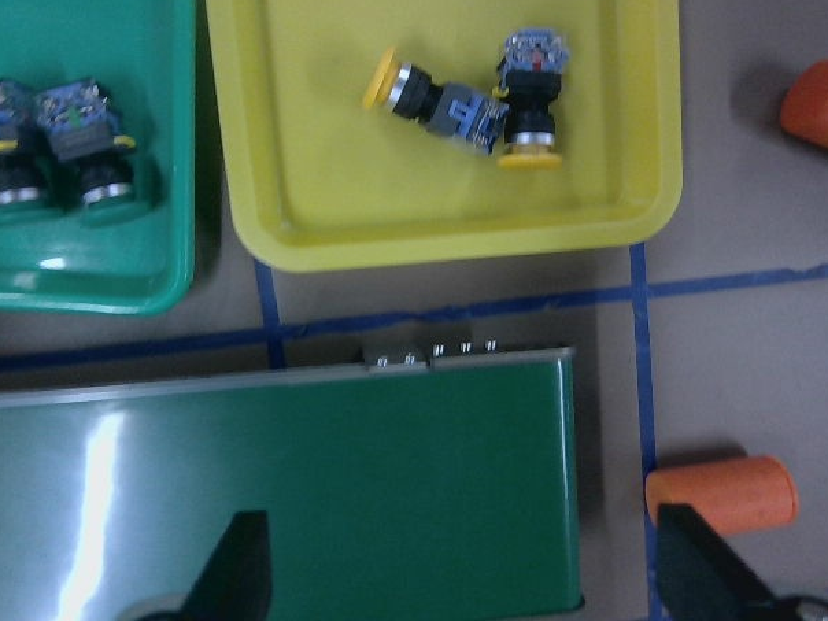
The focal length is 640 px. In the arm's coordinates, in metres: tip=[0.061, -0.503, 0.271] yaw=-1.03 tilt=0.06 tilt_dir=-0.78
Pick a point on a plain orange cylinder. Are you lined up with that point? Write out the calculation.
Plain orange cylinder: at (745, 494)
Where the gripper would land: (413, 364)
Gap right in the picture: about 0.217 m
Gap up in the picture: about -0.102 m
Picture right, in the arm's axes = (cos(yaw), sin(yaw)) = (cos(-1.03), sin(-1.03)) = (0.515, -0.857)
Picture up, in the arm's axes = (-sin(yaw), cos(yaw)) = (0.857, 0.515)
Move = gap right * picture right + gap up * picture up = 0.217 * (0.515, -0.857) + (-0.102) * (0.857, 0.515) = (0.024, -0.238) m
New position = tip + move = (0.061, -0.503) + (0.024, -0.238) = (0.085, -0.741) m
Length of the move = sqrt(0.024^2 + (-0.238)^2) = 0.239 m
Lined up (within 0.02 m)? 0.239 >= 0.02, so no
